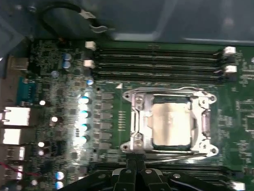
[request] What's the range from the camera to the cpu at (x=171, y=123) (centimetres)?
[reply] It's roughly 16.9 centimetres from the lens.
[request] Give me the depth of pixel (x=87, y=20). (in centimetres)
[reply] The depth is 15.6 centimetres.
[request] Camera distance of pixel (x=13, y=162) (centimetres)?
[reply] It's roughly 15.5 centimetres from the lens.
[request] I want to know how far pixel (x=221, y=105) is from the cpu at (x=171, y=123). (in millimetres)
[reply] They're about 65 millimetres apart.
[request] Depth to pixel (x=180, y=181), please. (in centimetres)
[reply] The camera is 10.4 centimetres from pixel (x=180, y=181).
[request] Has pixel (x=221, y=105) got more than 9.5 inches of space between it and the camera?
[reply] no
